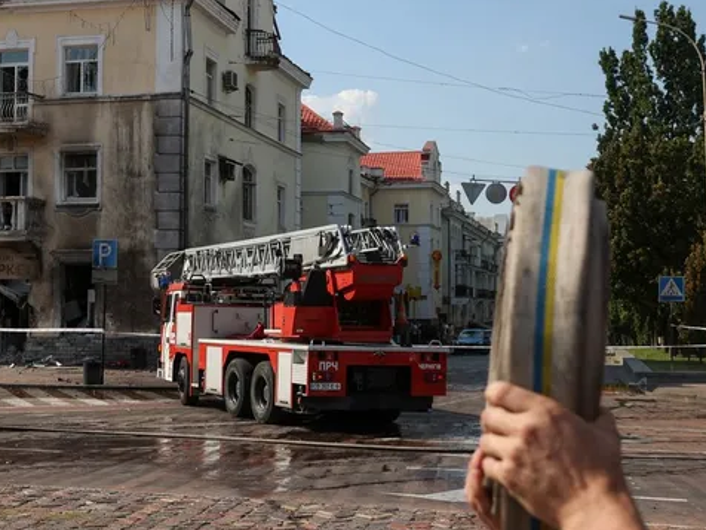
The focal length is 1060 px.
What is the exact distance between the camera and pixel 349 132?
5776 cm

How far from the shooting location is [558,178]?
4.81 ft

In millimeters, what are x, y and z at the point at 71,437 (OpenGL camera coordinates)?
(-3929, -2413, -15089)

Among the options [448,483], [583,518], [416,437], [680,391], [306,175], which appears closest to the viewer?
[583,518]

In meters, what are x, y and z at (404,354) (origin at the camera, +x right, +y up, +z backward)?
(0.79, -1.38, -16.46)

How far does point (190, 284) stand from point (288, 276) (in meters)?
5.57

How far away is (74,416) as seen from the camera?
18.7 meters

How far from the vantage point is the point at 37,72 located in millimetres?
34301

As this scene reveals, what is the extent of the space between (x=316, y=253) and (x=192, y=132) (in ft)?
57.1

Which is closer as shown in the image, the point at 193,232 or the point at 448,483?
the point at 448,483

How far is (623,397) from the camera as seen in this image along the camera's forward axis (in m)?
24.1

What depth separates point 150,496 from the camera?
31.4 feet

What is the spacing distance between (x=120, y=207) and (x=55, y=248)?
241cm

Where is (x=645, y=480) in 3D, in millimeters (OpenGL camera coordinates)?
(3078, -2260, -10971)

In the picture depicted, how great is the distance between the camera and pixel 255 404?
17.9 m

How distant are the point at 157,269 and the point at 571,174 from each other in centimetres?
2529

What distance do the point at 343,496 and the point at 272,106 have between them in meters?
32.8

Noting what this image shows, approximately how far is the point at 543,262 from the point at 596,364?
0.16m

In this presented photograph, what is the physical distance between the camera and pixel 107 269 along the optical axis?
92.3 feet

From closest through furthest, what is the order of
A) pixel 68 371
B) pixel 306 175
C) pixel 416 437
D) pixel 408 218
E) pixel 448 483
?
1. pixel 448 483
2. pixel 416 437
3. pixel 68 371
4. pixel 306 175
5. pixel 408 218

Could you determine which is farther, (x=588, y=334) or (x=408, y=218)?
(x=408, y=218)

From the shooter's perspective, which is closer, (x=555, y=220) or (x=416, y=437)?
(x=555, y=220)

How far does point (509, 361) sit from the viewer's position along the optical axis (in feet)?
4.58
